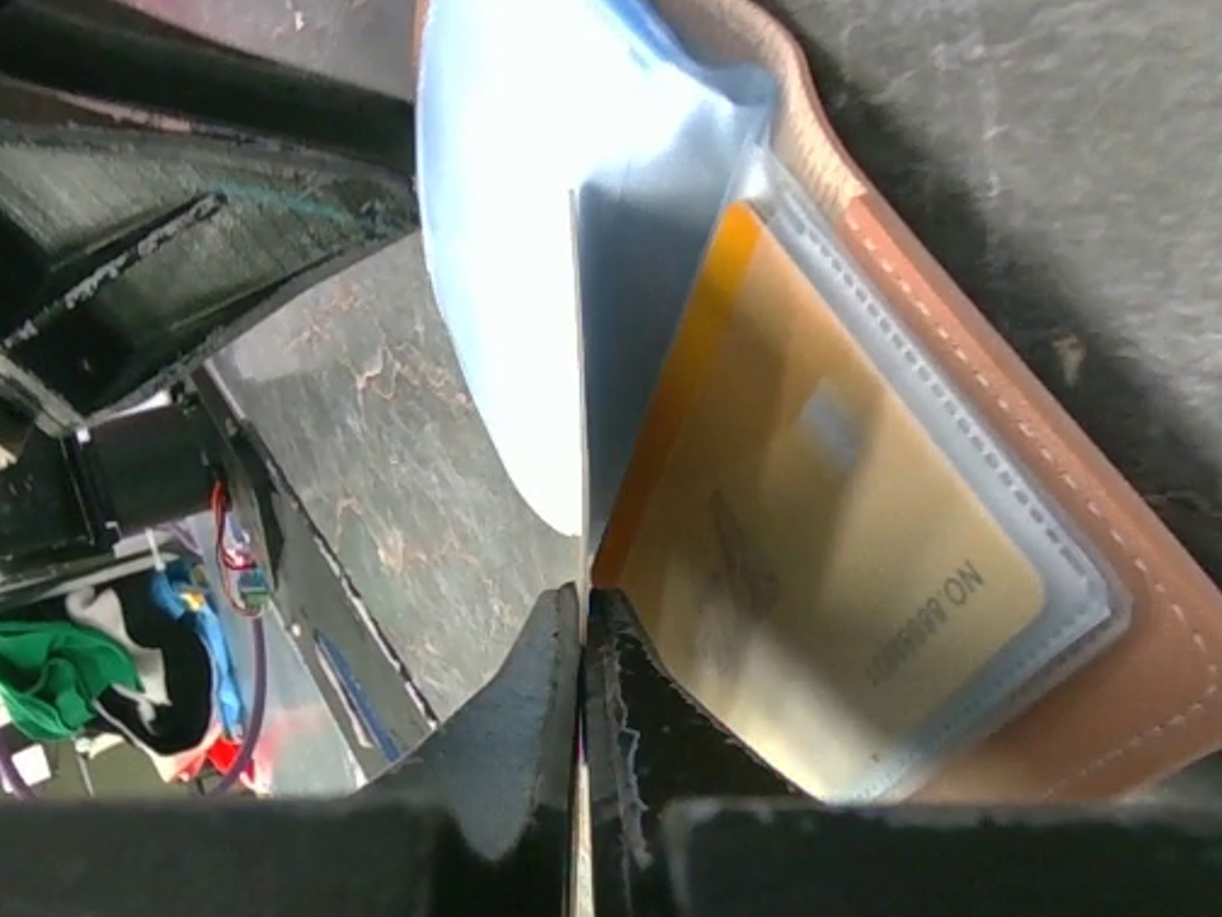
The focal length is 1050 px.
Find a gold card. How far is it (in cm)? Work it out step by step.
Position in the image: (811, 559)
Edges: (659, 378), (930, 717)
Size in pixels = sqrt((930 - 659)^2 + (717 - 378)^2) = 434 px
True size: about 5.6 cm
Distance = focal length * true size / size in pixels = 1050 * 5.6 / 434 = 13.5 cm
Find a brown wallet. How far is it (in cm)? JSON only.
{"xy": [1177, 692], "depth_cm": 8.9}
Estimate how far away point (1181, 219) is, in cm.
8.4
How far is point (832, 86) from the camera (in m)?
0.11
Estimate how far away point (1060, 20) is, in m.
0.09
